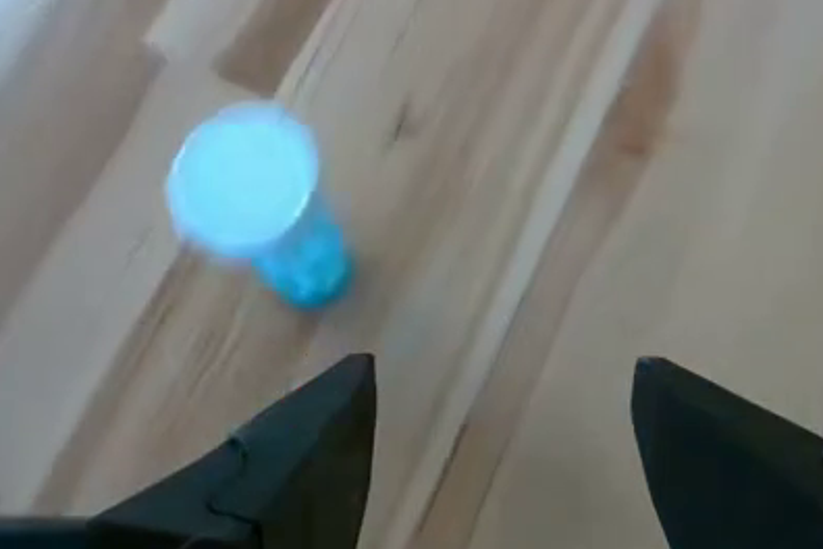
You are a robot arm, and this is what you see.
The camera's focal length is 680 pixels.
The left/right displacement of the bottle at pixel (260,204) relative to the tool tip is 4.5 centimetres left.
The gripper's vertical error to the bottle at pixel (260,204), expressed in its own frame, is 2.5 centimetres up.
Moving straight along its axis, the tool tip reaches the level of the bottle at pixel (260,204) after 2.1 centimetres.
